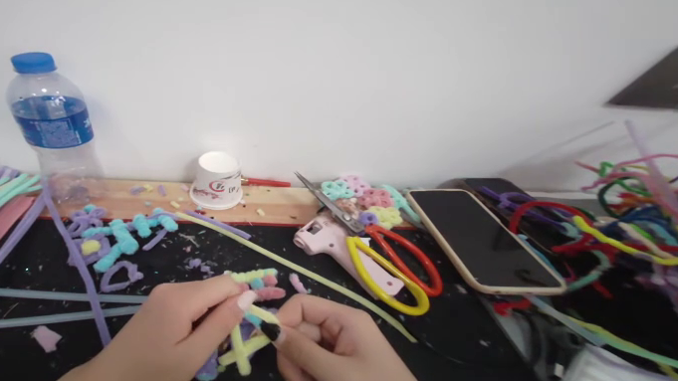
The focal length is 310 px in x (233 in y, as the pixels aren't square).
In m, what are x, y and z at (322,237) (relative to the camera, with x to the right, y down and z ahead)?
(-0.021, 0.066, 0.373)

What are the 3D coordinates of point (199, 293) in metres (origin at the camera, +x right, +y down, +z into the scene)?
(-0.094, 0.095, 0.216)

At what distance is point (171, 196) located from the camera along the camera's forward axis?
370 millimetres

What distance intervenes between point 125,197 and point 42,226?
0.322 feet

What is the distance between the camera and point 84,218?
0.954 ft

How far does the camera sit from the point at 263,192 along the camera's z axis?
43.4cm

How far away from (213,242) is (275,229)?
78 millimetres

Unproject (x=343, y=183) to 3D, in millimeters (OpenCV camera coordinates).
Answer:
(4, -13, 465)

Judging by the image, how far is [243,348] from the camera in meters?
0.235

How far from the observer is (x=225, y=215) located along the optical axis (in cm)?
37.8

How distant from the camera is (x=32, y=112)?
0.727 feet

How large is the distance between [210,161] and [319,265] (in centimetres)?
18.9

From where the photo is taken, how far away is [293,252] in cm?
37.1

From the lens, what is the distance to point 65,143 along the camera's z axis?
0.230 m

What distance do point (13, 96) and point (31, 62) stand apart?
4.4cm

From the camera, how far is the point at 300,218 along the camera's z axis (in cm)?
41.8

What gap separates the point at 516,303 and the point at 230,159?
33.1 cm
